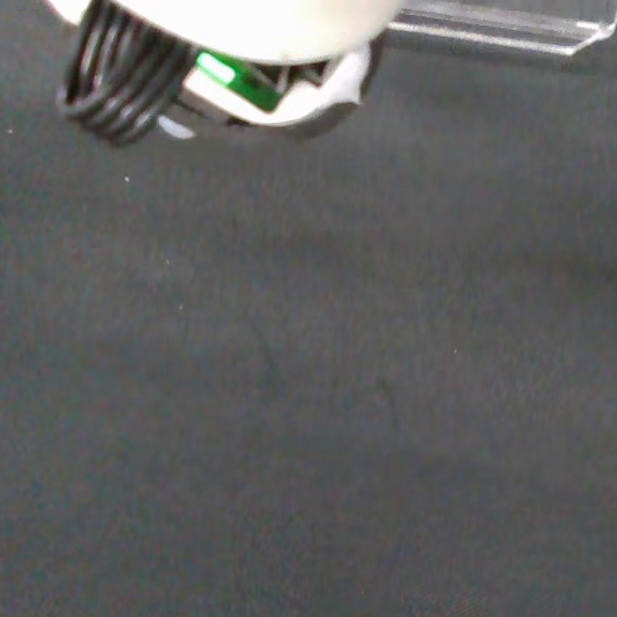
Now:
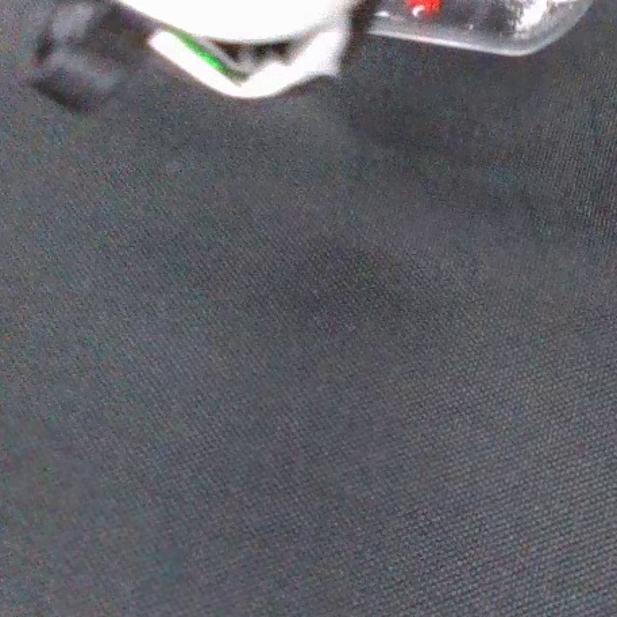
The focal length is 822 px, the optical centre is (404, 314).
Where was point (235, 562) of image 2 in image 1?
out of view
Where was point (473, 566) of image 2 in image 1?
out of view
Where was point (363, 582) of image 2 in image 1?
out of view
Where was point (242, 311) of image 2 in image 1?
[184, 490]
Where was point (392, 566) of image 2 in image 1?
out of view
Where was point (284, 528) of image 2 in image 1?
out of view
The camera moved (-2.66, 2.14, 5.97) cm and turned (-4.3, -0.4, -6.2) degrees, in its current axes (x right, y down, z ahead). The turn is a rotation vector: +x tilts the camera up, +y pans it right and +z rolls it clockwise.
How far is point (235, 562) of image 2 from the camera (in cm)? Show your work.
Same point in image 1: out of view, so can't triangulate
Depth by eye ≈ 11.9 cm
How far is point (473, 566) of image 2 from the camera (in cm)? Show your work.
Same point in image 1: out of view, so can't triangulate
Depth by eye ≈ 12.1 cm
